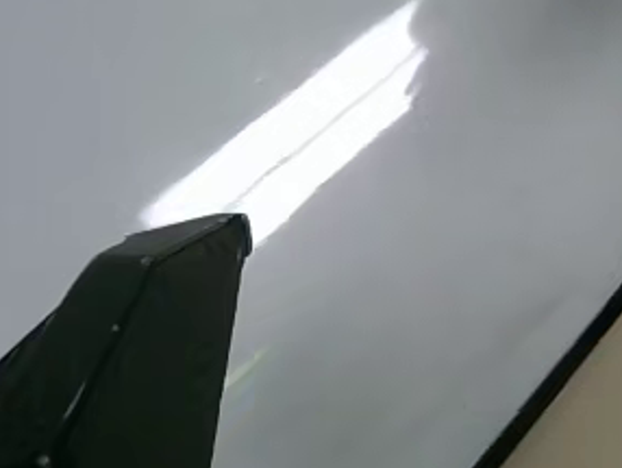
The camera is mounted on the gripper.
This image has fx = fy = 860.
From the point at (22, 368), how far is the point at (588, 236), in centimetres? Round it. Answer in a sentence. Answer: Taking depth into account, the point at (22, 368) and the point at (588, 236) are 18 cm apart.
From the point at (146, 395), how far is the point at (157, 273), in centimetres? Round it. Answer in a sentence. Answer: Taking depth into account, the point at (146, 395) and the point at (157, 273) are 1 cm apart.
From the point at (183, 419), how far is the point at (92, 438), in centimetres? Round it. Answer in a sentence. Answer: Taking depth into account, the point at (183, 419) and the point at (92, 438) are 2 cm apart.
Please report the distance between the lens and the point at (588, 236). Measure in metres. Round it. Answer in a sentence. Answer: The point at (588, 236) sits 0.22 m from the camera.
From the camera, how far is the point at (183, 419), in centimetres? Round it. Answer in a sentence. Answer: The distance from the camera to the point at (183, 419) is 9 cm.
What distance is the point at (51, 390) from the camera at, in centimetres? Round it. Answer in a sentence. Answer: The point at (51, 390) sits 7 cm from the camera.
